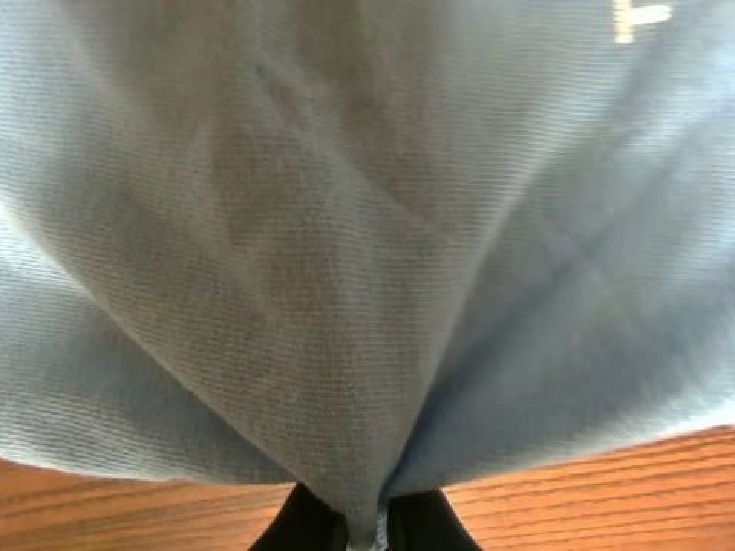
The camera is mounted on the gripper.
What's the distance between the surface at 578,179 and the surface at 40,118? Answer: 0.106 m
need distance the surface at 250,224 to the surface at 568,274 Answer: Approximately 0.067 m.
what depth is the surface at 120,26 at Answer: It's about 0.088 m away.
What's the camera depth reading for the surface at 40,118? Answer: 0.095 m or so.
